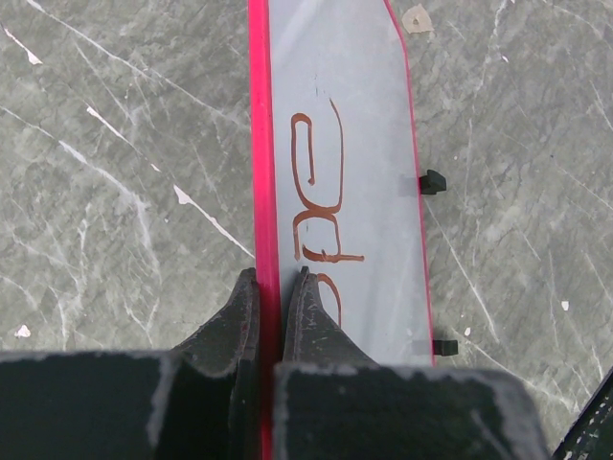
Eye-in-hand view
> What's the as-the-crow-flies distance from the point at (482, 113) to the point at (383, 378)? Answer in m.
0.455 m
> What's the as-the-crow-flies distance from the point at (533, 318) to the point at (384, 438)? Answer in m.
0.437 m
> What's the as-the-crow-flies distance from the point at (146, 239) to the point at (472, 136)? Answer in m.
0.337 m
> what is distance of the point at (472, 136) to the camera
Answer in m.
0.426 m
> What's the additional depth of the point at (342, 233) compared with the point at (384, 438)? Answer in m.
0.158 m
